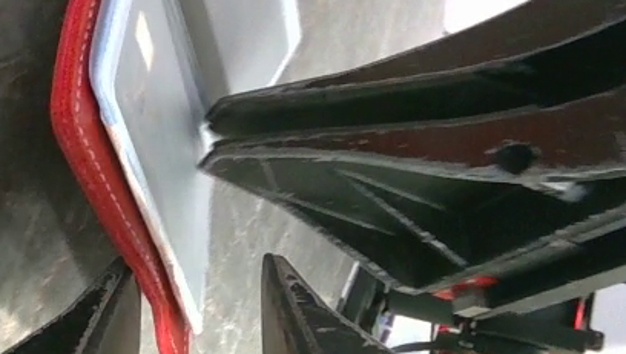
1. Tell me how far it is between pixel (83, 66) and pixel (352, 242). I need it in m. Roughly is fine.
About 0.11 meters
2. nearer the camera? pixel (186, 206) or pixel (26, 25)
Pixel (26, 25)
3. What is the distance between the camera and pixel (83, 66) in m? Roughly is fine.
About 0.12 meters
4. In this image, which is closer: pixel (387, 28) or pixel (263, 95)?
Pixel (263, 95)
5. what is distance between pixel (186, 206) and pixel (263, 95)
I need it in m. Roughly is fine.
About 0.04 meters
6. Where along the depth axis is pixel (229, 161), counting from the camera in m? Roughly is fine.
About 0.18 meters
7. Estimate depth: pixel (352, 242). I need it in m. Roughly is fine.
About 0.20 meters
